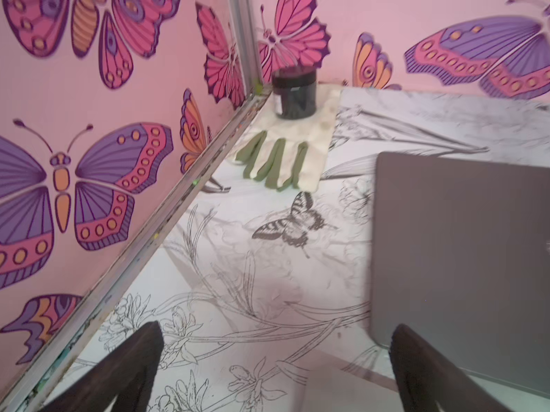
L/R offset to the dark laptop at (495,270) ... 18.0 centimetres right
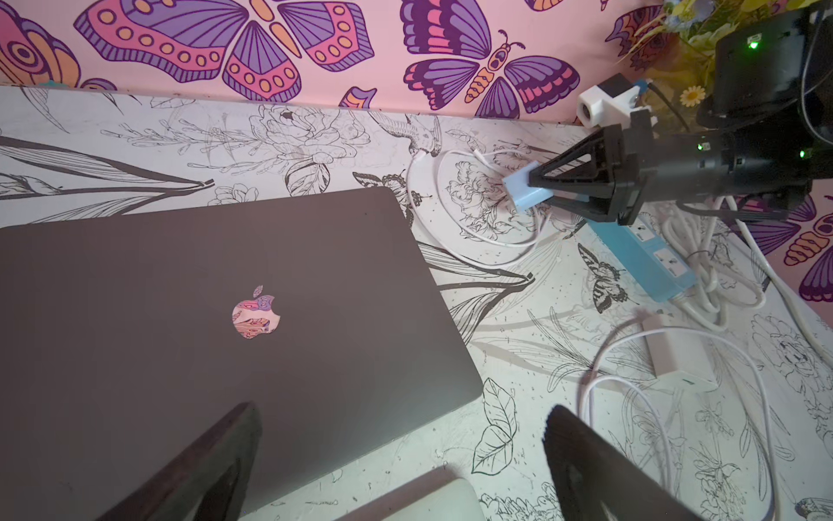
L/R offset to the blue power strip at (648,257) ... 29.3 centimetres right
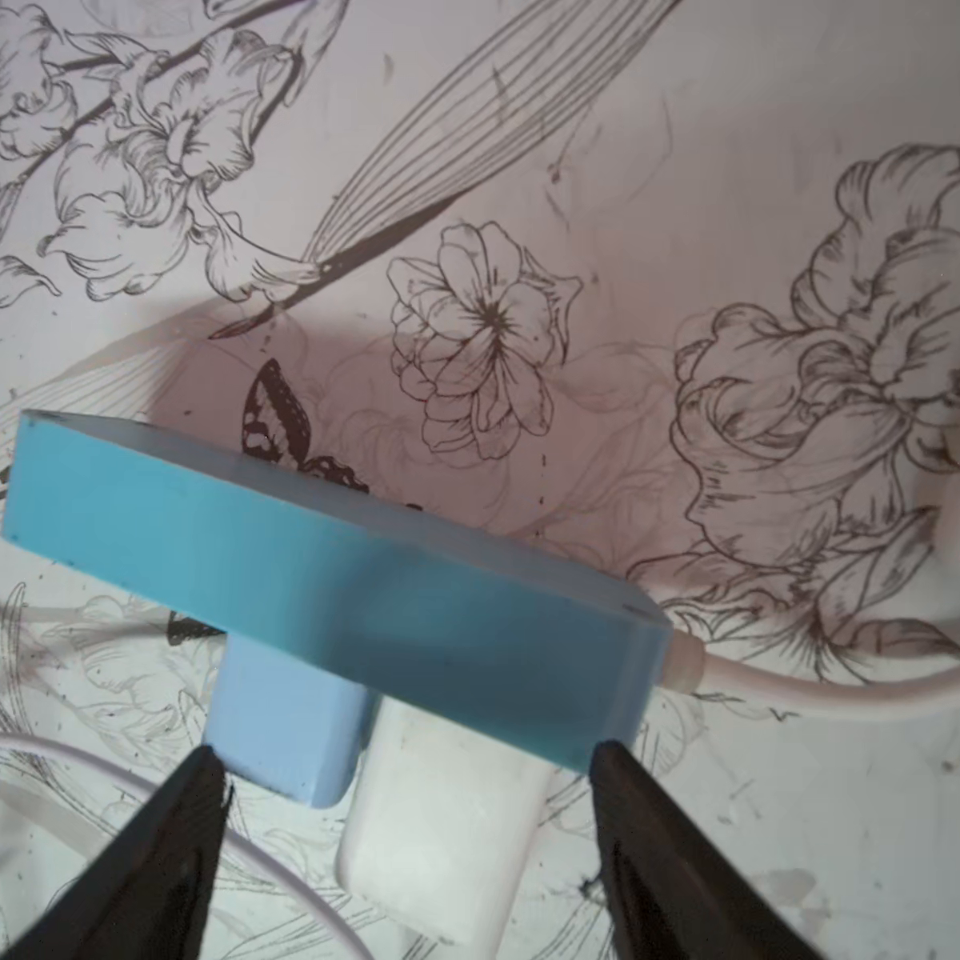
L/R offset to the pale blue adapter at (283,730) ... 3.3 centimetres left
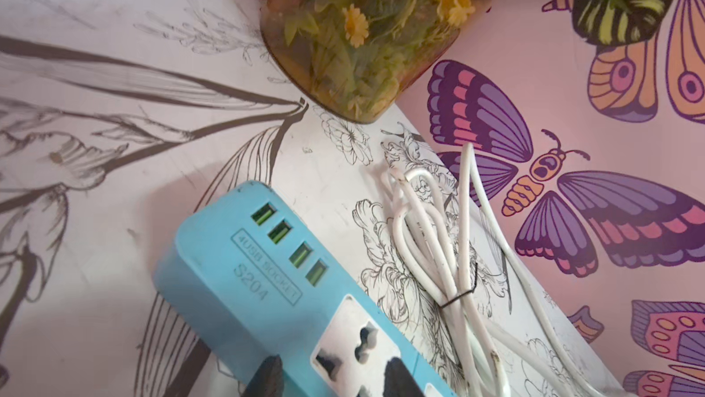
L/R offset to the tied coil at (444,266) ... 7.5 centimetres right
